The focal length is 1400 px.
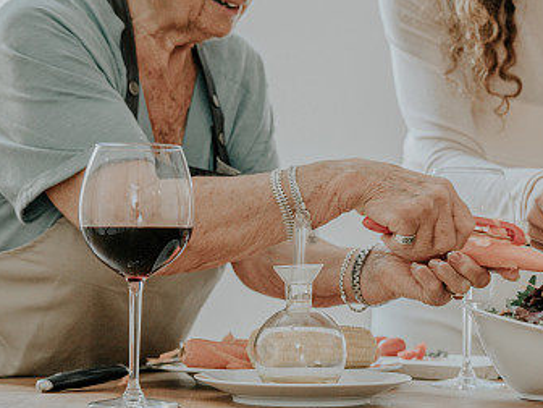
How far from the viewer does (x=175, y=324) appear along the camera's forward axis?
189cm

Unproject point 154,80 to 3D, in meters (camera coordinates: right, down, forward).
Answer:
(-0.16, -0.17, 1.94)

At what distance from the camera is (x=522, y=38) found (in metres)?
2.42

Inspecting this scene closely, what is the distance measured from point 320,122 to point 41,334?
207 cm

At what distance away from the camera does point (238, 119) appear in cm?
205

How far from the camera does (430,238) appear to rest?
155 centimetres

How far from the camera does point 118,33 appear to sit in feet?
6.16

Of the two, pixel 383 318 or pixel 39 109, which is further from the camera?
pixel 383 318

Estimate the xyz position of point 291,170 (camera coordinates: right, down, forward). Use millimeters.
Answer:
(24, -39, 1663)

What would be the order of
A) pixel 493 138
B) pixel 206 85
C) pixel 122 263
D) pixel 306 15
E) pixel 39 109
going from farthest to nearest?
pixel 306 15 → pixel 493 138 → pixel 206 85 → pixel 39 109 → pixel 122 263

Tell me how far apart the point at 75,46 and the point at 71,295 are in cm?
31

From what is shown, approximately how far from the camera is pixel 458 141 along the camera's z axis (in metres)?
2.32

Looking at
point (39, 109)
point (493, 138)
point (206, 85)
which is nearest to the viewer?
point (39, 109)

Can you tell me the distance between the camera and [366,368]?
64.2 inches

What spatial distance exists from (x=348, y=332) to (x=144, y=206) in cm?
41

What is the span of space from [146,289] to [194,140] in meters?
0.27

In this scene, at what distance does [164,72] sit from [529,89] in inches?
29.4

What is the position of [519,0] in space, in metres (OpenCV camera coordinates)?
(0.44, -0.36, 2.44)

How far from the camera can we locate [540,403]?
1384 millimetres

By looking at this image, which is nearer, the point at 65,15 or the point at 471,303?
the point at 471,303

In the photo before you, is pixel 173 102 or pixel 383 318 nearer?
pixel 173 102

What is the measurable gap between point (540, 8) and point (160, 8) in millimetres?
818

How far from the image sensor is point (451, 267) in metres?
1.53
